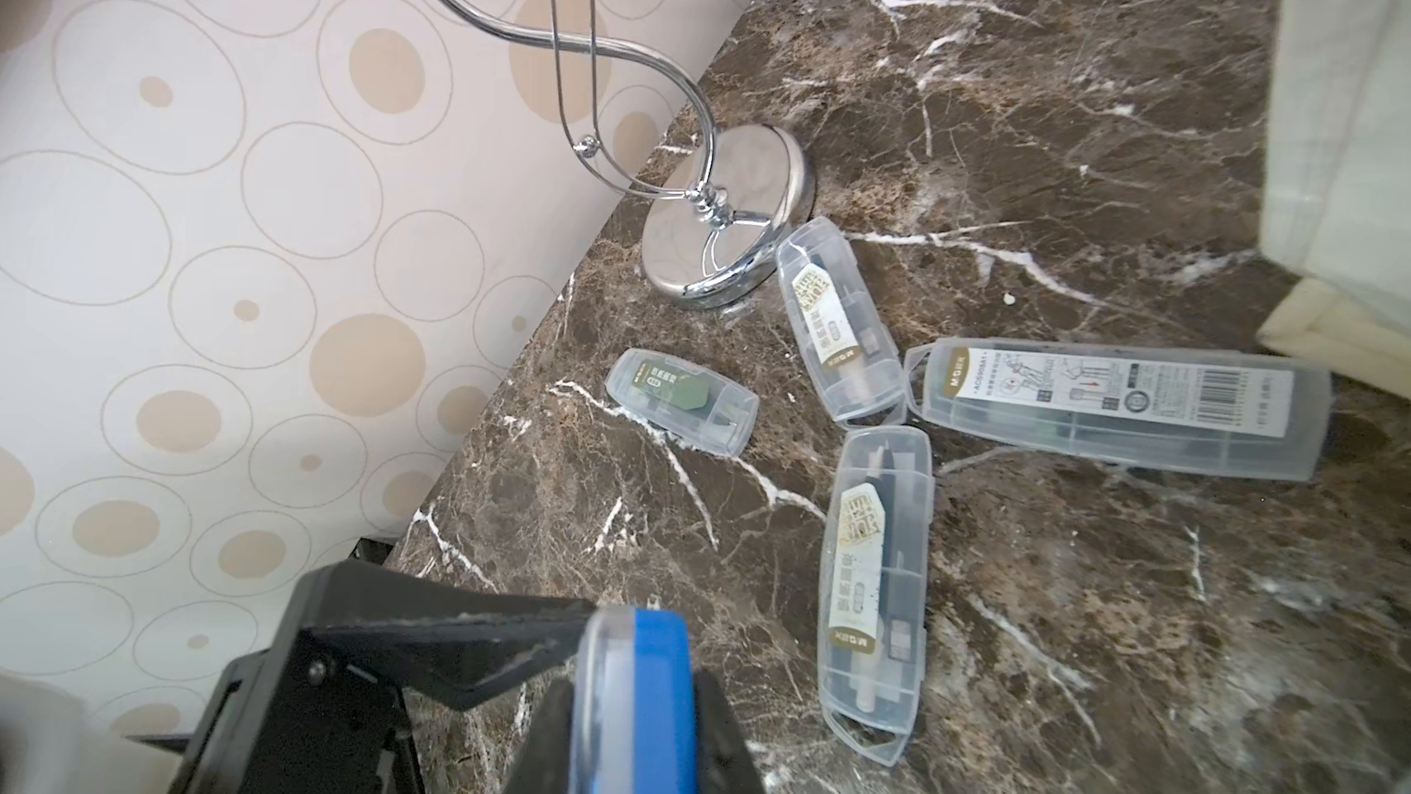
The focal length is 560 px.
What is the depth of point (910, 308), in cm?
31.3
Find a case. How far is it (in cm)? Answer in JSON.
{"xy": [636, 672], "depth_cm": 7.8}
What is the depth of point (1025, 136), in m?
0.307
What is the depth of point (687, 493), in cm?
36.5
